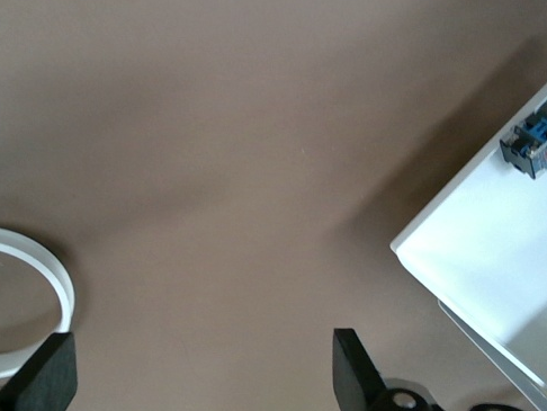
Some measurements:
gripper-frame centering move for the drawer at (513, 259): Right 28.5 cm, down 4.4 cm.
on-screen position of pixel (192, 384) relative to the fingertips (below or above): Below.
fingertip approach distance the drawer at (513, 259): 25.9 cm.
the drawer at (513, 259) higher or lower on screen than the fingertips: Higher.
